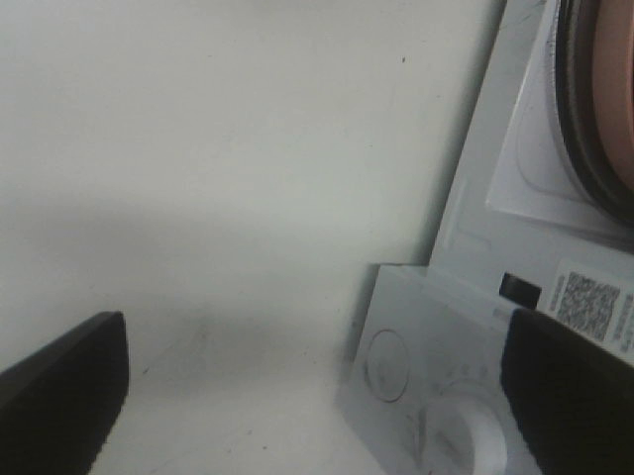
The in-plane displacement between the gripper axis and the white knob at (466, 435) amounts to 2.4 inches right and 3.1 inches down.
In the gripper's forward direction, the gap from the tips to the white knob at (466, 435) measures 2.0 inches.
The straight-line distance between the gripper tips and the QR sticker at (589, 302) is 4.6 inches.
